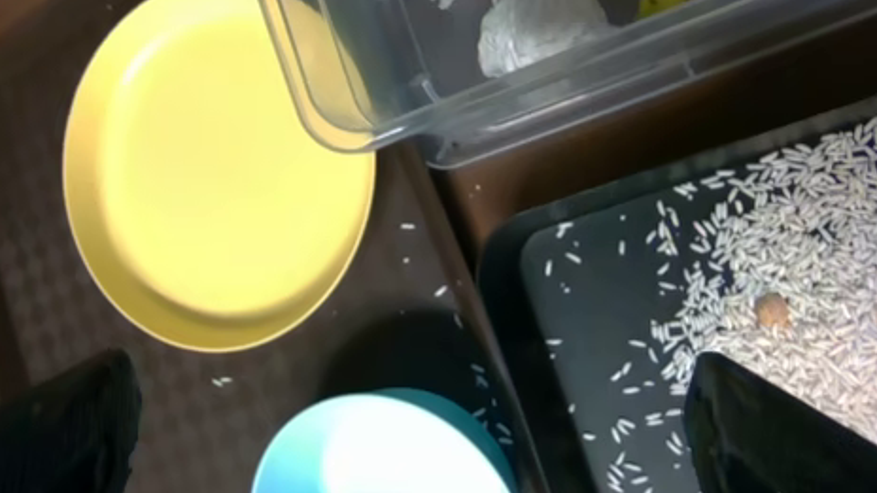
### whats the distance to the light-blue bowl seen at <380, 467> from the gripper fingers
21.7 centimeters

